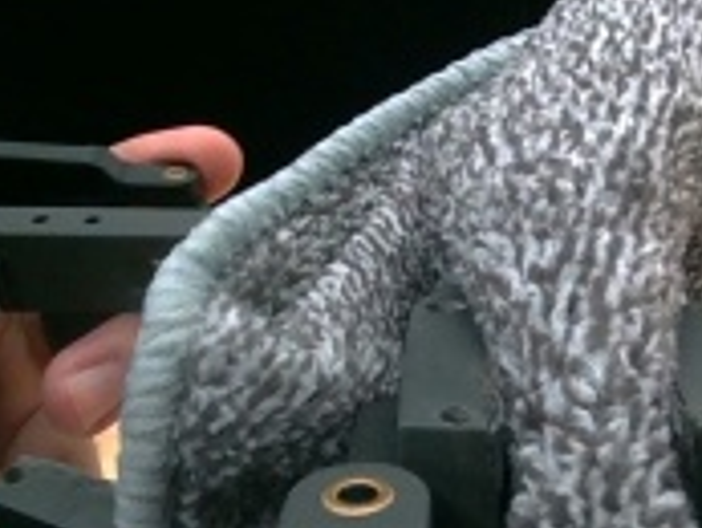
[request] Measure the point at (342, 314) to the cloth at (578, 286), straight line.
[reply] Around 2.8 cm.
[request] What's the range from the camera to the point at (602, 26)?
[reply] The point at (602, 26) sits about 9.6 cm away.
[request] If I drew a straight line from the point at (71, 294) to the point at (602, 26), how long would it be?
[reply] Around 12.7 cm.
[request] What depth does the camera see the cloth at (578, 286) at?
[reply] Depth: 7.9 cm.
[request] ok so the point at (22, 286) and the point at (342, 314), which one is further away from the camera in this shot
[reply] The point at (22, 286).
